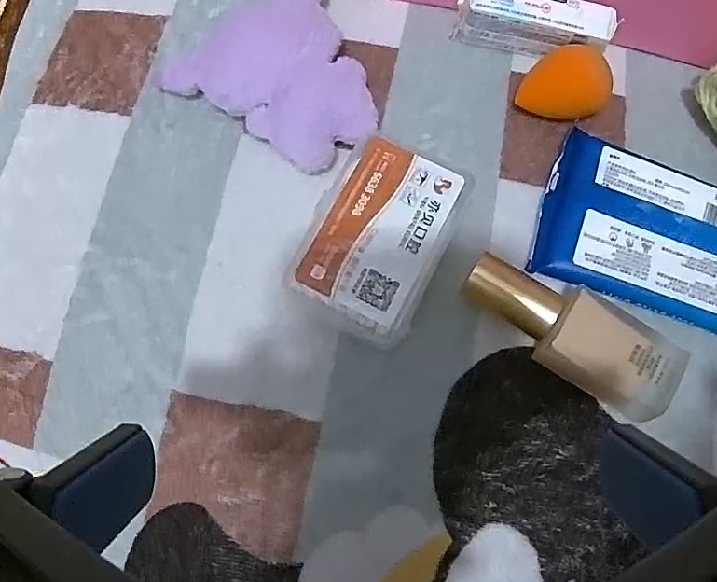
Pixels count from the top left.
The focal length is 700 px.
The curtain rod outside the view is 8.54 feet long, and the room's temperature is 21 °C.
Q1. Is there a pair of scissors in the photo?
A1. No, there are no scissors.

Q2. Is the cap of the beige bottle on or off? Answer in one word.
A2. On

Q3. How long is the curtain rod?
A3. 8.54 feet

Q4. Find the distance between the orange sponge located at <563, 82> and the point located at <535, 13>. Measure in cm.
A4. 3.9 cm

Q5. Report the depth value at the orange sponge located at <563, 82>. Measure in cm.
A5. 33.1 cm

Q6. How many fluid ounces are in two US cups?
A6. 16 fluid ounces

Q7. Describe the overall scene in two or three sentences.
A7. Several small items lie on a soft, patterned fabric with patches of white, grey-green and brown. They include a fuzzy lavender item, a clear box with an orange and white label, an orange egg-shaped sponge, a blue packet and a beige bottle with a gold cap. Two dark gripper fingers show at the lower corners.

